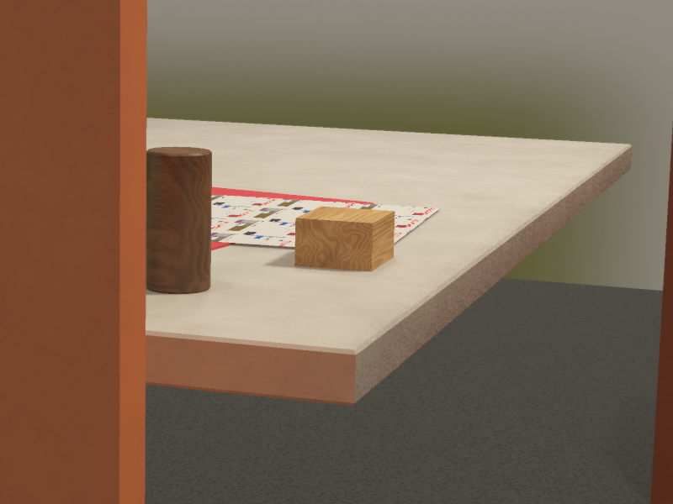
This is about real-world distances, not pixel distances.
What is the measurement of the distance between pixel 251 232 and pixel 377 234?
0.470 ft

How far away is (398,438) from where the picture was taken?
3.75 m

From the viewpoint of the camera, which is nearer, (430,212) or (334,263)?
(334,263)

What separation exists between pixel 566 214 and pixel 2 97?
0.93m

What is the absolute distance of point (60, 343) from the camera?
0.53 m

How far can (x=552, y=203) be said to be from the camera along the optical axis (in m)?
1.34

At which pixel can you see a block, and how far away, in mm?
[344,238], 1029 mm

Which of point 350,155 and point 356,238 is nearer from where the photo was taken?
point 356,238

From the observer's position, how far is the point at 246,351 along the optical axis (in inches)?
32.94

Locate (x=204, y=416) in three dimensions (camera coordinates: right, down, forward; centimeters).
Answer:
(-30.6, 38.0, 388.6)

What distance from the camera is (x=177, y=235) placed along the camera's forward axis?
939mm

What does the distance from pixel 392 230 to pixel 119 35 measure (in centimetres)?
57.6

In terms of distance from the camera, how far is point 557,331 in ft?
15.98

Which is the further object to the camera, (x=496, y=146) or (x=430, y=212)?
(x=496, y=146)

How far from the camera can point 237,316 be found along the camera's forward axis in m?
0.89

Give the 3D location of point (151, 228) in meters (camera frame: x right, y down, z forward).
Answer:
(-0.104, -0.013, 0.945)

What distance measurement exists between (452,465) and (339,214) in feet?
8.38

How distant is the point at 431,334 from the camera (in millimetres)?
971
